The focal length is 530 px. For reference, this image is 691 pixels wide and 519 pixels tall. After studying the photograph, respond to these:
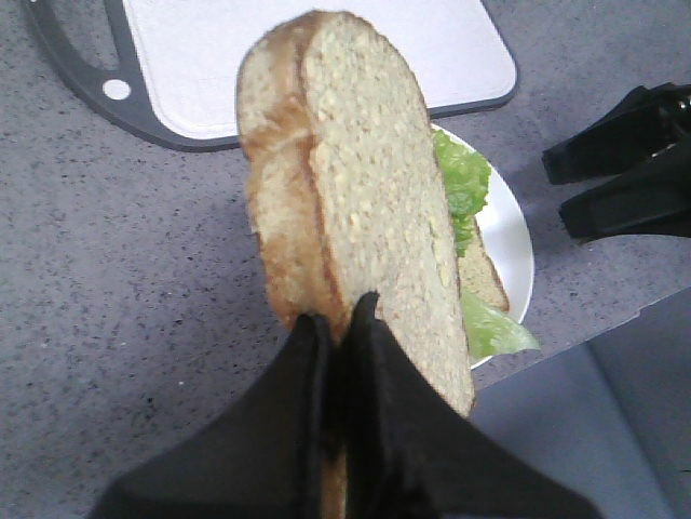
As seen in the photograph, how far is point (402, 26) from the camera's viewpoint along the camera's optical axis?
442 millimetres

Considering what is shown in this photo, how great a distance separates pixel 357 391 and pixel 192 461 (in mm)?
44

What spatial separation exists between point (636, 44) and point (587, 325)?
0.331 meters

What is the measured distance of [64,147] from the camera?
12.35 inches

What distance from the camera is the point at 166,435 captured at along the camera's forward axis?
0.269 m

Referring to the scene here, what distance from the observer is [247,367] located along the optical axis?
29.5 centimetres

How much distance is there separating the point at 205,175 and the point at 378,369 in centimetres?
26.6

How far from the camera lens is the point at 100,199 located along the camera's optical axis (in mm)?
308

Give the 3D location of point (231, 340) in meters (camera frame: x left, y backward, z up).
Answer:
(0.065, -0.299, -0.059)

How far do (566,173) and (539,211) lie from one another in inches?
2.88

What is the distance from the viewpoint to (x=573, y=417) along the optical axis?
124.8cm

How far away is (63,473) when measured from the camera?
24.9 cm

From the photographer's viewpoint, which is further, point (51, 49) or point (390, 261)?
point (51, 49)

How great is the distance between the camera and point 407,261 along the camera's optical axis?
153 mm

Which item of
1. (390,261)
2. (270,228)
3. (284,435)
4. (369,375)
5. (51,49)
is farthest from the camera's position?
(51,49)

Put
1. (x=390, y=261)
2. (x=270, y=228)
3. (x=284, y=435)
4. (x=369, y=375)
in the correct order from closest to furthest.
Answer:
(x=284, y=435) → (x=369, y=375) → (x=270, y=228) → (x=390, y=261)

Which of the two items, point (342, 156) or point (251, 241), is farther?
point (251, 241)

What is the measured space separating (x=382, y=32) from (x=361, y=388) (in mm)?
385

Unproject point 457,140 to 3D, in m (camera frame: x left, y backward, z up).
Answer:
(-0.076, -0.364, 0.066)

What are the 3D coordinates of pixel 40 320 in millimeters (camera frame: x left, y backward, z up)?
(156, -272, -43)

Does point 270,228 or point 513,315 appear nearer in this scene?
point 270,228

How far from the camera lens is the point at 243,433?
73mm

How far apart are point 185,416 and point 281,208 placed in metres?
0.198
